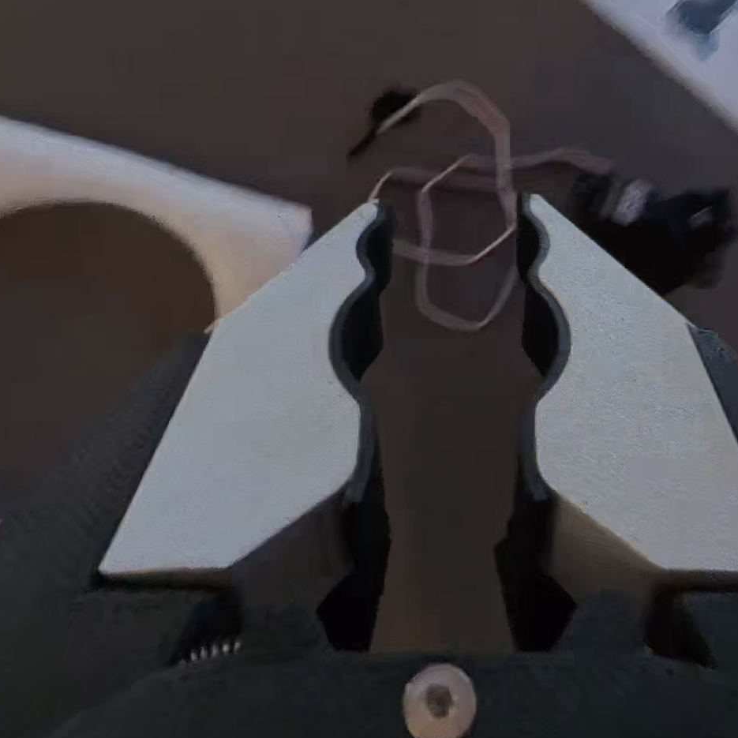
Can you tell if the spot at pixel <672, 633> is closer to the camera than the spot at pixel <214, 404>?
yes
If I'm looking through this camera, how far away is the spot at pixel <627, 471>? Report lengths in m. No need to be exact. Leave out the unit.
0.07
Compare the depth of the spot at pixel <719, 431> and the spot at pixel <450, 472>; which is closer to the camera?
spot at pixel <719, 431>
What is the depth value of the spot at pixel <468, 500>? Report lengths in m. No need to be exact. Leave out the unit.
0.21
